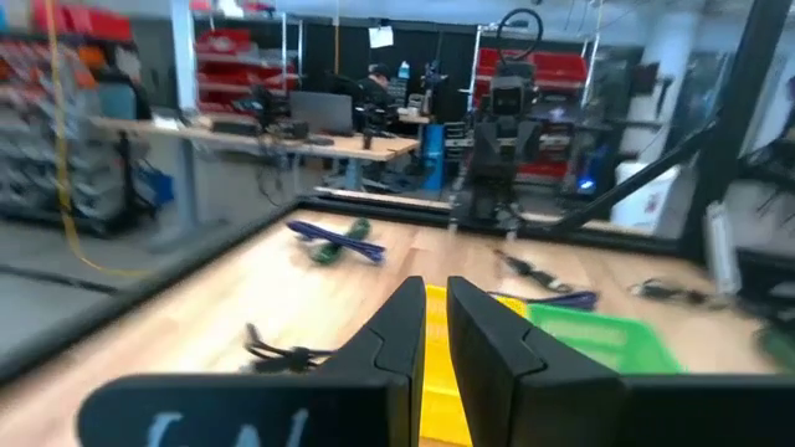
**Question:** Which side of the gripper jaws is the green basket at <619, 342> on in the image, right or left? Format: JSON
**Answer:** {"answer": "right"}

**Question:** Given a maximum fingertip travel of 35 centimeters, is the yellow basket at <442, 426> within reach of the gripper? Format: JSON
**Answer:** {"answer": true}

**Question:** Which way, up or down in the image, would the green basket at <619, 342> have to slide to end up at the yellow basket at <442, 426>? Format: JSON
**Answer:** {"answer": "down"}

